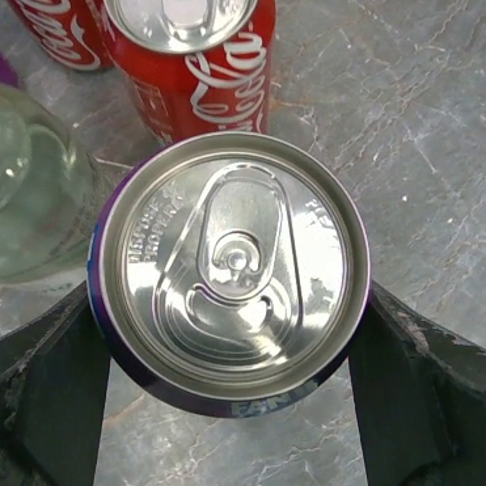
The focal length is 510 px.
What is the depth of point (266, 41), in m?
0.183
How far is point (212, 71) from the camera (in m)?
0.176
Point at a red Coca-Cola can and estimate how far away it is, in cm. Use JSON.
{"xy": [189, 0], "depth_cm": 17.1}
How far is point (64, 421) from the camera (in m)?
0.096
